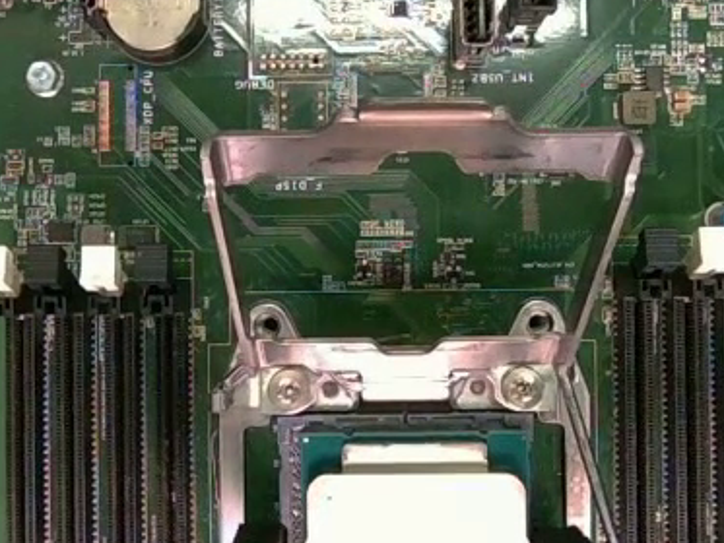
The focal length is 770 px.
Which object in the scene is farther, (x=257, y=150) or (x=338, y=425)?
(x=338, y=425)

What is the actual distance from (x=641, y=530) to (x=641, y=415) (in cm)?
2.3

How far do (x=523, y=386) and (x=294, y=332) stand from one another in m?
0.047

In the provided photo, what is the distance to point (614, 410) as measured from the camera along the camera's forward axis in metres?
0.158

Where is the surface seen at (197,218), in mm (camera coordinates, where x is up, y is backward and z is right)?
(11, -160, -34)

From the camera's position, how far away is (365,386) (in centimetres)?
15.3

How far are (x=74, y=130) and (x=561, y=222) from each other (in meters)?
0.103

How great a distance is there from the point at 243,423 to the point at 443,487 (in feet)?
0.138

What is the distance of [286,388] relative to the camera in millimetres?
153

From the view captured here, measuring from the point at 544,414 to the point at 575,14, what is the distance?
83 mm

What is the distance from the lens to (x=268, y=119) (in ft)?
0.523

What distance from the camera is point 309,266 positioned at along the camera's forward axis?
0.160 m

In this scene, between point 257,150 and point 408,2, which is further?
point 408,2

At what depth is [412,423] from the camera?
0.155 m

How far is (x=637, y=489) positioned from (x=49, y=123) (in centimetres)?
14.3

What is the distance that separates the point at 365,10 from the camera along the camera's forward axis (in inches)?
6.27

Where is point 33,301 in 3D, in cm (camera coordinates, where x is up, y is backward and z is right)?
(-0.6, -14.9, -6.4)

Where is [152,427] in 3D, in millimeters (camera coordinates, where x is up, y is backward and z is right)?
(-32, -157, -43)

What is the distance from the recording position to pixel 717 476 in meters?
0.156

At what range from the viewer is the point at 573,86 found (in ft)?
0.522
